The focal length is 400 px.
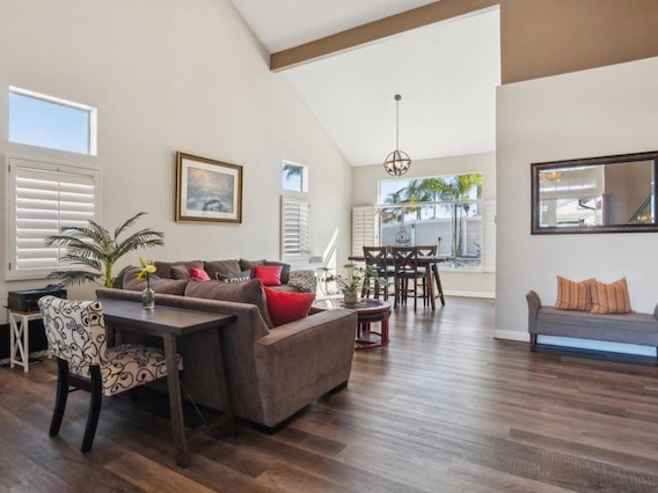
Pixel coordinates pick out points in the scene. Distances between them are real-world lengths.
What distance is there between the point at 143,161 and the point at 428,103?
4.85 m

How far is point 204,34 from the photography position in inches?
224

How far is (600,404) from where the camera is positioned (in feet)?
9.47

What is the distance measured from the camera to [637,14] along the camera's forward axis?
14.1 feet

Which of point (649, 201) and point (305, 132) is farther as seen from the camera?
point (305, 132)

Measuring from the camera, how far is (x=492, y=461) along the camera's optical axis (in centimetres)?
213

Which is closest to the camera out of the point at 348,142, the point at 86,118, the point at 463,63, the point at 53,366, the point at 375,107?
the point at 53,366

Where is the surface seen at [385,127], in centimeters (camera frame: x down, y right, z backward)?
(-237, 112, -796)

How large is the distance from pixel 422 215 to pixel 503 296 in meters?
4.24

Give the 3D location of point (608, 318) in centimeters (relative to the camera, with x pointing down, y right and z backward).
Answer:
(71, 274, -395)

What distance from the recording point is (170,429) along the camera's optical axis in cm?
248

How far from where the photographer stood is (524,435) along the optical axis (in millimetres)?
2403

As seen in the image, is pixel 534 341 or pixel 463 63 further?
pixel 463 63

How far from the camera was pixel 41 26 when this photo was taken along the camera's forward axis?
392cm

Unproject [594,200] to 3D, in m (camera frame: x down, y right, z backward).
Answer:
(-0.50, 2.89, -4.38)

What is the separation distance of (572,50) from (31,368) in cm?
650

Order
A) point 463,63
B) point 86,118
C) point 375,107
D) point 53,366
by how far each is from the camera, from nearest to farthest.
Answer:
point 53,366, point 86,118, point 463,63, point 375,107

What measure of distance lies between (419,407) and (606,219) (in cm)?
314

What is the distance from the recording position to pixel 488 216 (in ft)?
26.5

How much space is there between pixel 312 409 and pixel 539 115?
4.08m

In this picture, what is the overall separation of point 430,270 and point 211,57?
15.9 feet

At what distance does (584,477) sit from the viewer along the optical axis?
199 centimetres

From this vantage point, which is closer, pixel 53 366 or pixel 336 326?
pixel 336 326
